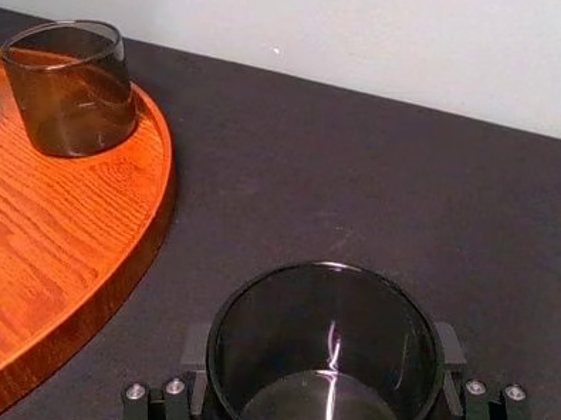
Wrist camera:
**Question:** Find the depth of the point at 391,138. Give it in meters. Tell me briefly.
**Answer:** The point at 391,138 sits 0.351 m from the camera.

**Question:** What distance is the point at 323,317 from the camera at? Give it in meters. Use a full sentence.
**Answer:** The estimated depth of the point at 323,317 from the camera is 0.192 m.

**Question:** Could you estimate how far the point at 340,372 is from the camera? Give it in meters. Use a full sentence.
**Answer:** Along the camera's viewing axis, the point at 340,372 is 0.201 m out.

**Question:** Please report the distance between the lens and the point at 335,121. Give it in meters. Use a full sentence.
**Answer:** By my estimate, the point at 335,121 is 0.369 m from the camera.

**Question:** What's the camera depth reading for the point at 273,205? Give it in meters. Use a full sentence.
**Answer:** From where the picture was taken, the point at 273,205 is about 0.302 m away.

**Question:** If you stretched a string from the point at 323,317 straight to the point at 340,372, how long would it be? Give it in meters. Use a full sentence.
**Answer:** The estimated distance from the point at 340,372 to the point at 323,317 is 0.024 m.

